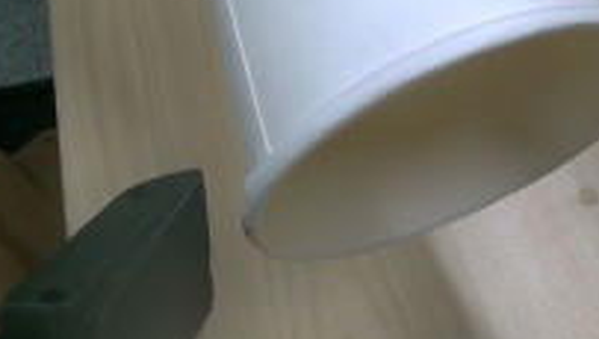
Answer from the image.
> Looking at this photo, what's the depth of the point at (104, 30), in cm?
Roughly 24.1 centimetres
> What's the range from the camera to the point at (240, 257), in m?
Roughly 0.189 metres
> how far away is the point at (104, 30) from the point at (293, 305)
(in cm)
Roughly 12.6 centimetres
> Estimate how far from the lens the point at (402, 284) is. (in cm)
Roughly 17.7 centimetres
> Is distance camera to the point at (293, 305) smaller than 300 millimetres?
Yes
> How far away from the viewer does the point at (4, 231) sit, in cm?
Roughly 30.7 centimetres
